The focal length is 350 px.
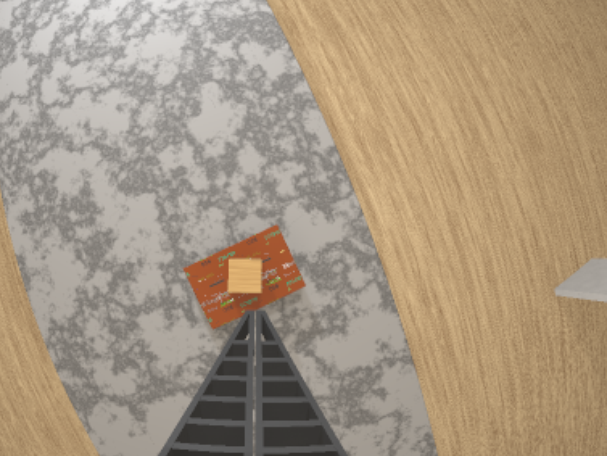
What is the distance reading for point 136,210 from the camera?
44.1 cm

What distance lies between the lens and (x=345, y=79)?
1.299m

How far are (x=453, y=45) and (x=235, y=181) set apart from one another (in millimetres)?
1456

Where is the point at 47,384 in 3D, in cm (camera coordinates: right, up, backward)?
(-102.6, -64.4, -105.5)

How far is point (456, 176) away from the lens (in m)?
1.343

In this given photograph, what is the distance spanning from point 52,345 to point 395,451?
56.2 cm

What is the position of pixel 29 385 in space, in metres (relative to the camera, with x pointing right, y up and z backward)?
(-1.126, -0.669, -1.039)

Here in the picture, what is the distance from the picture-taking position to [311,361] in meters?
0.464

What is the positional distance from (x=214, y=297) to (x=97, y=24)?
1.593 feet

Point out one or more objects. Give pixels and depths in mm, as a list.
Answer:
- cube [245, 276]: 384 mm

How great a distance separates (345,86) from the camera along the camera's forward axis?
51.06 inches

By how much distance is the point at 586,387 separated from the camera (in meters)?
1.430

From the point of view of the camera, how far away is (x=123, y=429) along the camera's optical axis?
41.7 cm

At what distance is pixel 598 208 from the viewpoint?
4.875ft
